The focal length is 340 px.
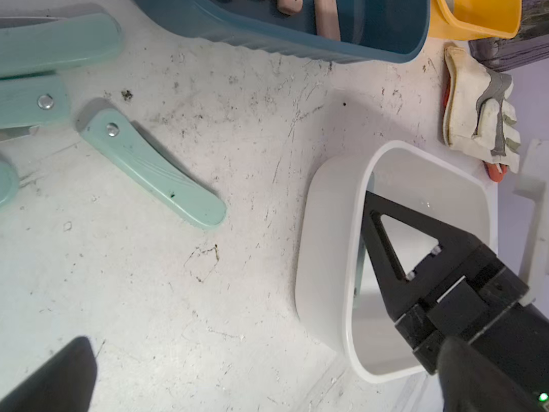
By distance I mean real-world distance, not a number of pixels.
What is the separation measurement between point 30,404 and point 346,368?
308mm

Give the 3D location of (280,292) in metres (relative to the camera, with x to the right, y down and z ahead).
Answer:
(0.004, 0.062, 0.278)

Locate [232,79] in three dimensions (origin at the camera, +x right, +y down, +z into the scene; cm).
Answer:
(-3.0, -8.4, 23.2)

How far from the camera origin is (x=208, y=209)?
0.722 ft

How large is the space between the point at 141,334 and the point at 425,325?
166 millimetres

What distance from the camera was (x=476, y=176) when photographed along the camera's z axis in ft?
1.700

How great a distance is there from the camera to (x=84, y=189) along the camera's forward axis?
18.1 cm

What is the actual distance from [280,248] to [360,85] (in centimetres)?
16.8

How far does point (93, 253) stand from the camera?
0.188m

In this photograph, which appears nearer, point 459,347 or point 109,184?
point 459,347

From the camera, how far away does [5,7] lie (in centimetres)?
15.0

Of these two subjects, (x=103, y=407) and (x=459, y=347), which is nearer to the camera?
(x=459, y=347)

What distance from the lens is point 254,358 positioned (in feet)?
0.877

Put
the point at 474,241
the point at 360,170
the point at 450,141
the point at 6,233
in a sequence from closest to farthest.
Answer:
the point at 6,233, the point at 474,241, the point at 360,170, the point at 450,141

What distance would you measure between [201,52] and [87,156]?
9.3 cm

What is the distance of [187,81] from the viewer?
21.1cm

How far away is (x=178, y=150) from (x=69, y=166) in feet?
0.197

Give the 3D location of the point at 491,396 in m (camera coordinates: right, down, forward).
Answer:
(0.047, 0.038, 0.080)

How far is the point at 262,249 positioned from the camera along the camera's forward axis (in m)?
0.263

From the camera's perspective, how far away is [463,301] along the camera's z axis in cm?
20.0

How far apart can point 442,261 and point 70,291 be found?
0.691 ft

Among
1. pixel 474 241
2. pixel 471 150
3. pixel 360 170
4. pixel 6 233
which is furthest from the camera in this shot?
pixel 471 150

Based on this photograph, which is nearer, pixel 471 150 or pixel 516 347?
pixel 516 347
